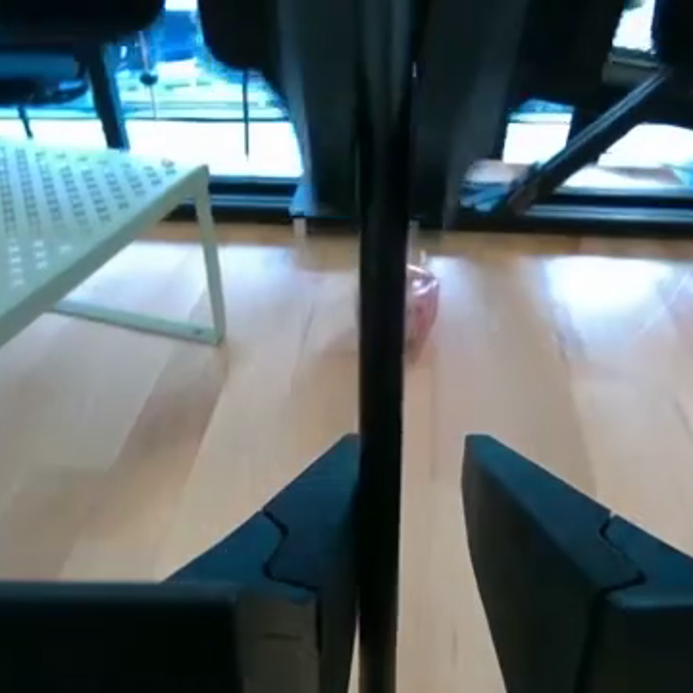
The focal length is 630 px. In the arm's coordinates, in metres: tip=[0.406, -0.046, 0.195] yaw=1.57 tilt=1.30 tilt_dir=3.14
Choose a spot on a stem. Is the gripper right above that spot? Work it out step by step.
Stem: pixel (380, 289)
Spot straight below the gripper: (413, 461)
Error right in the picture ≈ -0.008 m
Error up in the picture ≈ -0.010 m (as if seen from straight overhead; perspective puts the point's pixel above the landing spot)
Picture right, in the arm's axes = (cos(yaw), sin(yaw)) = (cos(1.57), sin(1.57)) = (0.001, 1.000)
Picture up, in the arm's axes = (-sin(yaw), cos(yaw)) = (-1.000, 0.001)
Move = error right × picture right + error up × picture up = -0.008 × (0.001, 1.000) + (-0.010) × (-1.000, 0.001) = (0.010, -0.008) m
New position = tip + move = (0.406, -0.046) + (0.010, -0.008) = (0.416, -0.054) m
Length of the move = √(0.010² + (-0.008)²) = 0.013 m
Lined up (within 0.02 m)? 0.013 < 0.02, so yes
